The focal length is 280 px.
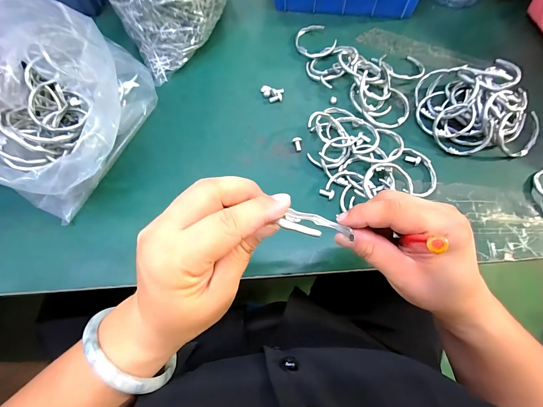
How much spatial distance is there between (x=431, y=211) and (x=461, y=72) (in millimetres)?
281

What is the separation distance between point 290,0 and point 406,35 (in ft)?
0.623

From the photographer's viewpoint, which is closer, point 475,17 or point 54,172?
point 54,172

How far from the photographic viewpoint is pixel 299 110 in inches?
15.08

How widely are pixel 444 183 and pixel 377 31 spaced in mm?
267

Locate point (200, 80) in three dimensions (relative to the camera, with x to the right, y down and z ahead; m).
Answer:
(-0.103, -0.179, 0.403)

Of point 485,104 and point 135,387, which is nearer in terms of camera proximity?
point 135,387

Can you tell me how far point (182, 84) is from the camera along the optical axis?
0.398 m

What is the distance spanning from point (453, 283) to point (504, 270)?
3.644ft

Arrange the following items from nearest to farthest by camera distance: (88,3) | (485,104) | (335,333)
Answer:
(335,333) < (485,104) < (88,3)

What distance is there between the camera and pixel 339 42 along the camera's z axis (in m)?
0.429

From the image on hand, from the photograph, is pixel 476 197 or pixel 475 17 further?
pixel 475 17

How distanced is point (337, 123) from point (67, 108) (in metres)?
0.314

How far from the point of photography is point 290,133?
37.1 cm

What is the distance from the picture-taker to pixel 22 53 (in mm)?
298

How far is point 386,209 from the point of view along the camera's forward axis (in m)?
0.186

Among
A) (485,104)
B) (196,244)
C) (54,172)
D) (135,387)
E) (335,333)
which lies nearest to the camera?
(196,244)

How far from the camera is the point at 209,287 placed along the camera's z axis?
0.519ft

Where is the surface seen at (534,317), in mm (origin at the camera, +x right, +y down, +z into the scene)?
(966, 417, 1023)

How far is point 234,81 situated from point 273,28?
4.75 inches

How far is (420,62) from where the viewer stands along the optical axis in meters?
0.412

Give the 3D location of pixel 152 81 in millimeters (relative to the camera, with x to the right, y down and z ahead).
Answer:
(-168, -173, 395)

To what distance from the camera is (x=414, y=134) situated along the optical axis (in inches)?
14.69
